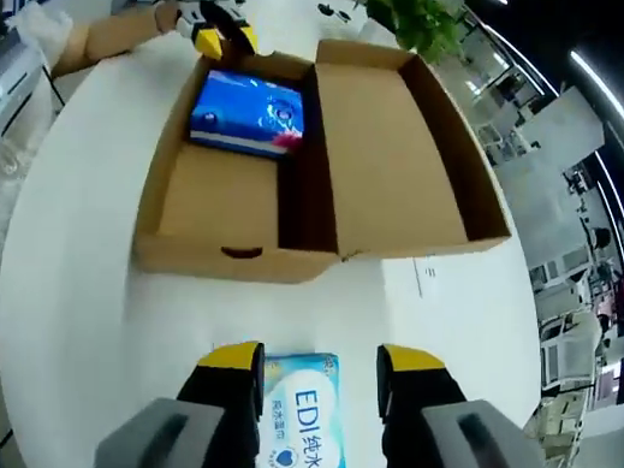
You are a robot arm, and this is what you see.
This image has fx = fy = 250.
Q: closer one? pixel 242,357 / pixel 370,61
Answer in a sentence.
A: Pixel 242,357 sits closer.
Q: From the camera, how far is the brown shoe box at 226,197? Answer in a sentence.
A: I'd estimate 274 mm.
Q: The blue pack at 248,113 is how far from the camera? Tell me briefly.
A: Roughly 261 mm from the viewpoint.
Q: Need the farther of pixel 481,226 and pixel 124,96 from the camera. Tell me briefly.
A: pixel 124,96
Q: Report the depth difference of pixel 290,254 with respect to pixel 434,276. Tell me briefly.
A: Around -200 mm, I think.
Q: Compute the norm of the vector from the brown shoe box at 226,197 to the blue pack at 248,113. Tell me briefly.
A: Around 101 mm, point to point.
